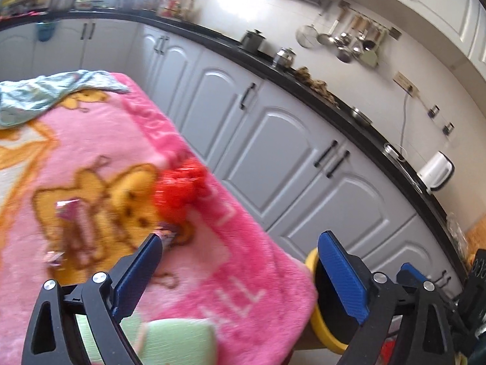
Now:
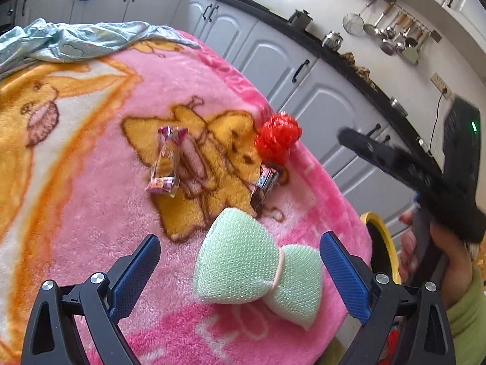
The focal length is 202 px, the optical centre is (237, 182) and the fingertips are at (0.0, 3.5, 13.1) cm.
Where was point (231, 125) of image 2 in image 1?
[129, 185]
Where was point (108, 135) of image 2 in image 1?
[23, 210]
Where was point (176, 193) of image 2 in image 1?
[67, 266]
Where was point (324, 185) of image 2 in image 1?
[245, 235]
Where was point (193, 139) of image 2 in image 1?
[90, 206]
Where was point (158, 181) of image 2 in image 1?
[52, 255]
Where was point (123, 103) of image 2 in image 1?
[37, 175]
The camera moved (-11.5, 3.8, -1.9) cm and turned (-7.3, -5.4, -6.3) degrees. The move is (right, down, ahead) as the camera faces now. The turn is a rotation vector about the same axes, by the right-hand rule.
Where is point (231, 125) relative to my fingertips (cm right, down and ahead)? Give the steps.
Same point in image 1: (129, 185)
Lens distortion: too large to triangulate
Depth by eye: about 28.2 cm
Right of the camera: about -0.8 cm
Down from the camera: about -8.2 cm
From the fingertips = (right, down, depth) - fingertips = (-0.8, -8.2, 28.2) - (0.0, 3.5, 13.1) = (-0.8, -11.7, 15.1) cm
If I closed now, would that point be between the fingertips? no
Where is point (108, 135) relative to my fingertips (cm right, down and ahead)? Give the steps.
Same point in image 1: (23, 210)
Lens distortion: too large to triangulate
Depth by eye: about 18.4 cm
Right of the camera: about -14.1 cm
Down from the camera: about -5.2 cm
From the fingertips = (right, down, depth) - fingertips = (-14.1, -5.2, 18.4) - (0.0, 3.5, 13.1) = (-14.1, -8.7, 5.3) cm
If I closed now, would that point be between the fingertips? no
